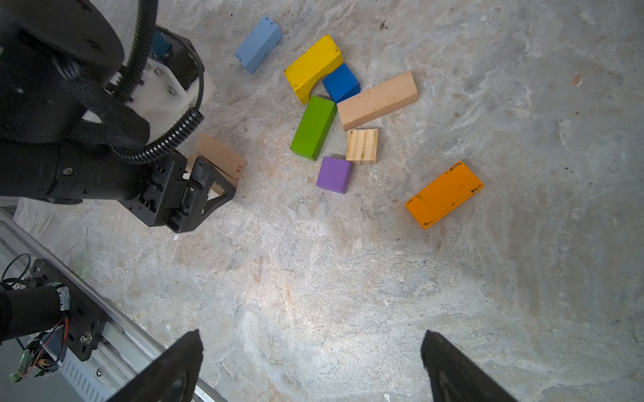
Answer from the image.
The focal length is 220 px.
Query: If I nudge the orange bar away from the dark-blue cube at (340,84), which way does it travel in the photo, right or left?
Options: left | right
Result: right
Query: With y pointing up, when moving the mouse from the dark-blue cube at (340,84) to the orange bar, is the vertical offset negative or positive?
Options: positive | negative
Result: negative
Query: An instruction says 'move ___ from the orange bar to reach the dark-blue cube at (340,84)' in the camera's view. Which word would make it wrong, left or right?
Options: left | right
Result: right
